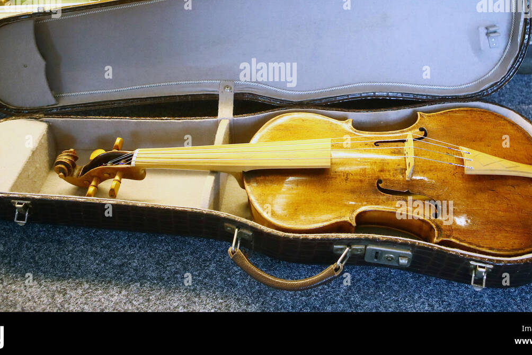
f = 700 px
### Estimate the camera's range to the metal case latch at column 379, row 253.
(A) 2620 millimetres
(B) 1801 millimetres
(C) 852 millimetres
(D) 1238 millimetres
C

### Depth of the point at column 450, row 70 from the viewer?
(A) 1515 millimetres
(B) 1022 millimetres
B

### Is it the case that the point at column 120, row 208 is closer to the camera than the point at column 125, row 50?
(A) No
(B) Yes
B

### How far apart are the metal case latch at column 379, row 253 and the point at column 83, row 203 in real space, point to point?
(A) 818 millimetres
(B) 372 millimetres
B

